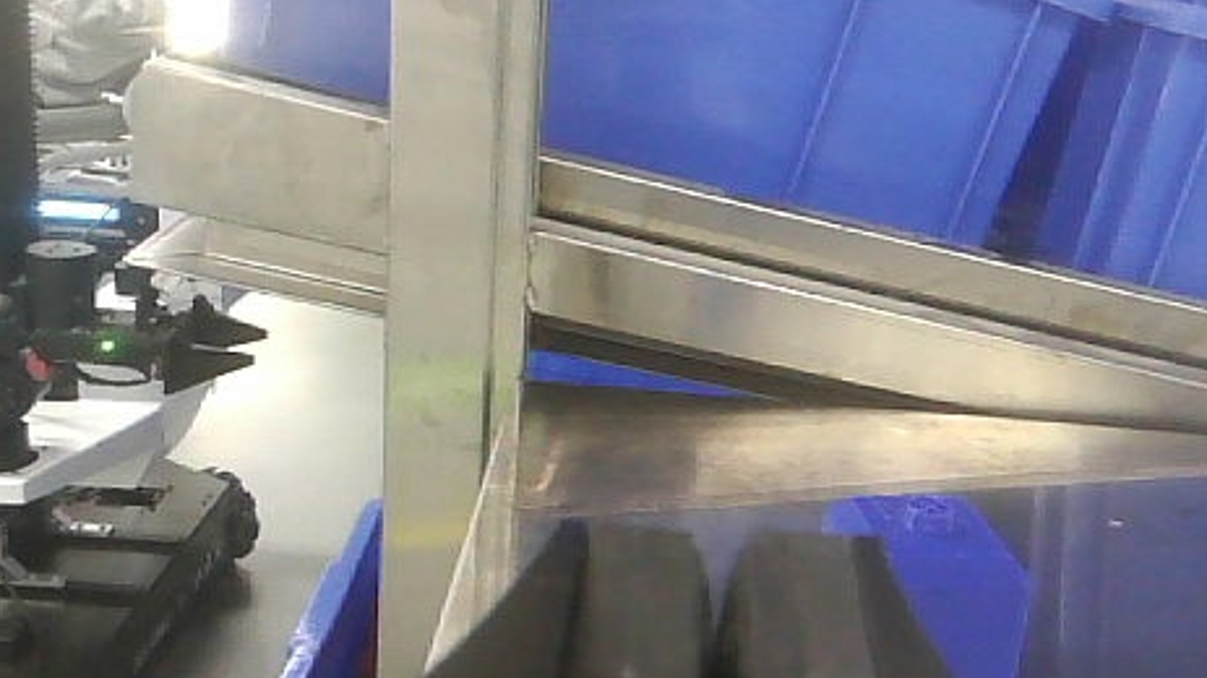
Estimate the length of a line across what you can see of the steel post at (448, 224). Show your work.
Actual span ≈ 6.1 cm
Endpoints: (389, 222), (527, 227)
Apparent span = √((527 − 389)² + (227 − 222)²) = 138 px
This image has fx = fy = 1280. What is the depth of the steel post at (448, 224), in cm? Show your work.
Depth = focal length × actual span / apparent span = 1280 × 6.1 / 138 = 56.6 cm
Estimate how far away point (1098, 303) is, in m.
0.665
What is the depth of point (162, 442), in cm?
143.3
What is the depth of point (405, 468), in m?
0.610
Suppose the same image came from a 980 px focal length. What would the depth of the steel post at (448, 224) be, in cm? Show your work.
Depth = focal length × actual span / apparent span = 980 × 6.1 / 138 = 43.3 cm
